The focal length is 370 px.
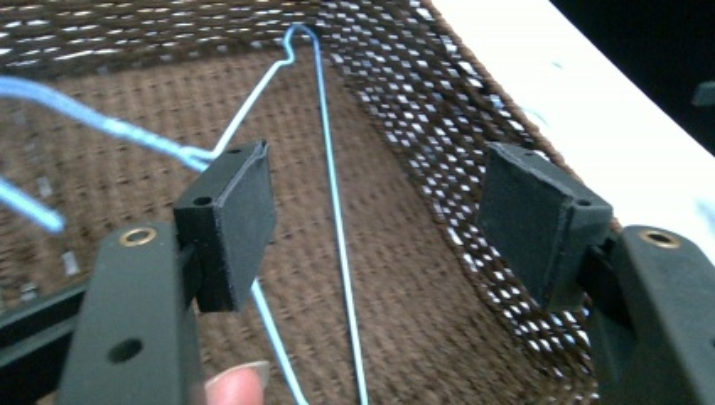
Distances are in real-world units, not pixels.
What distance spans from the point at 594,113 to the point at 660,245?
52.9cm

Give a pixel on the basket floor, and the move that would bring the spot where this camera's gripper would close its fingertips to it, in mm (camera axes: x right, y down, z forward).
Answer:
(405, 279), offset (30, 60, 160)

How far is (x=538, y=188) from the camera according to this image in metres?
0.089

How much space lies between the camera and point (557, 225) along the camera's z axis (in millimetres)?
82

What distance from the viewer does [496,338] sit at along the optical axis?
26.8 cm

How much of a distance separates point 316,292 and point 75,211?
6.00 inches

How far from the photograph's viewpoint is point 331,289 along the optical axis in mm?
245

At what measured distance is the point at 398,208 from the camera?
29.8 centimetres

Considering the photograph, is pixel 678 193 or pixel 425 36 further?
pixel 678 193

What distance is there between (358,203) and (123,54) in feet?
0.697

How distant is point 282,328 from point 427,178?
0.163 meters

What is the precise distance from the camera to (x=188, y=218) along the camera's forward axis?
0.253ft

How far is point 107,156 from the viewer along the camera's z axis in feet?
0.783

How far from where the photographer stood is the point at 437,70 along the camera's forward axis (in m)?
0.260

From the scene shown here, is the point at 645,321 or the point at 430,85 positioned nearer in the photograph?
the point at 645,321

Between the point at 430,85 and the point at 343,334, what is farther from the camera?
the point at 430,85

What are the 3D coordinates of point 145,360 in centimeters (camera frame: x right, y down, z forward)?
(-2.9, 2.2, 5.0)

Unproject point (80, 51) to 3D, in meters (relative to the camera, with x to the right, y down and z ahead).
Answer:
(-0.200, -0.109, 0.262)
